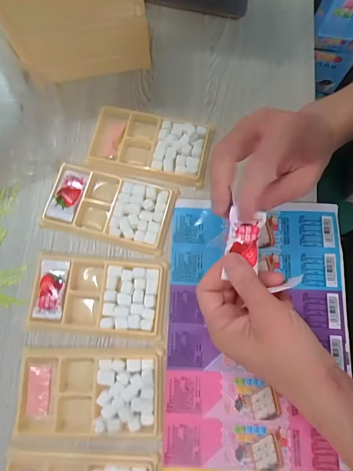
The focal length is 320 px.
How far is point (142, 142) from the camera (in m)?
0.357
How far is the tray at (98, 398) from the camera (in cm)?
29.8
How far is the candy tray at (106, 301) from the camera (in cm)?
32.4
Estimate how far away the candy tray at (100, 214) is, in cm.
34.6
